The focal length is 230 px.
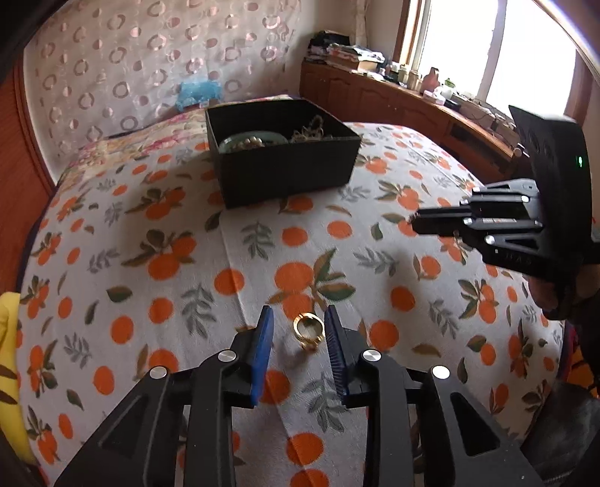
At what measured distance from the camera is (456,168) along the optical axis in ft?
1.043

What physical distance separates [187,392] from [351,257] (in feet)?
0.474

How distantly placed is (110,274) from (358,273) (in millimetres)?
198

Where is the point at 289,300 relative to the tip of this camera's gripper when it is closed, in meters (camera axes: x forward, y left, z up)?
(0.018, 0.006, 0.005)

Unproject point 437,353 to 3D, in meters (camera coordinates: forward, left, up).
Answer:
(0.133, -0.098, -0.070)

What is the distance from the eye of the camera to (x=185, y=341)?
0.123 metres

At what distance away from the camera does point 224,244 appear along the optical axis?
0.170 m

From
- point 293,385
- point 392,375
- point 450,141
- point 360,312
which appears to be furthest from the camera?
point 450,141

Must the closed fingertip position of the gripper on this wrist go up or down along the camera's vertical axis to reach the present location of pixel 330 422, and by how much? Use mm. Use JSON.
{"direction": "down", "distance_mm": 60}

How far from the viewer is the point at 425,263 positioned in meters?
0.180

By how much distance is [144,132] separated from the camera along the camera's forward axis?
90.7 cm

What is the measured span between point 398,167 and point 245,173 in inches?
8.25

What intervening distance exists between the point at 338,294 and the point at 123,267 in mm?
168

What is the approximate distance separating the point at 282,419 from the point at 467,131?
143.5cm

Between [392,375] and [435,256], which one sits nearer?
[392,375]

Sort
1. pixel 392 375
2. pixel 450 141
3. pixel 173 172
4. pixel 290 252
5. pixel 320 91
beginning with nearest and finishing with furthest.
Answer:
pixel 392 375, pixel 290 252, pixel 173 172, pixel 450 141, pixel 320 91

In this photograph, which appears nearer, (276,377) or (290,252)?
(276,377)

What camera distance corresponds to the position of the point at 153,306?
0.132 m

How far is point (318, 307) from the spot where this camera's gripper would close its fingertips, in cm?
2.1

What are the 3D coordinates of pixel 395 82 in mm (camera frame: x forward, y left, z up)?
(1256, -720, 1291)

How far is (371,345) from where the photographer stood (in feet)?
0.441

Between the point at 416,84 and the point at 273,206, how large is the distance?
5.640 ft

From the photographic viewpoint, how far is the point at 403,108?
3.648 feet

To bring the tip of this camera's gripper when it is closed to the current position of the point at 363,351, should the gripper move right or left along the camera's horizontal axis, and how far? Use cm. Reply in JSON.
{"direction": "right", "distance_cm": 2.4}

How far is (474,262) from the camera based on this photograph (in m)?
0.189

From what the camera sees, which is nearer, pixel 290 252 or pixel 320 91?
pixel 290 252

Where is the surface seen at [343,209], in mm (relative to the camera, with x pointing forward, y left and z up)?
(207, -40, 42)
